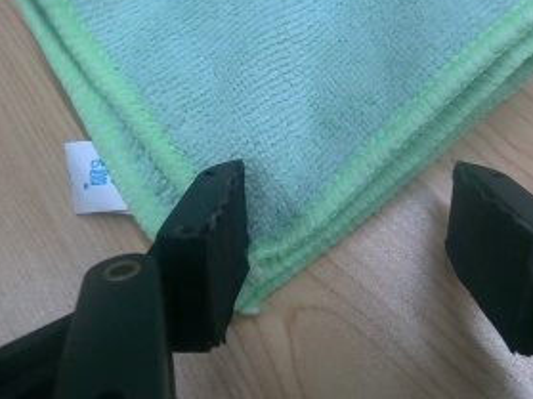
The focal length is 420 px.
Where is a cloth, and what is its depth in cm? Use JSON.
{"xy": [312, 60], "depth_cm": 10.5}
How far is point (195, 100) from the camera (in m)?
0.11
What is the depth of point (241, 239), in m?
0.09
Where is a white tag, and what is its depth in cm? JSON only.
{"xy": [94, 193], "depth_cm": 12.1}
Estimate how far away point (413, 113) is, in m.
0.10
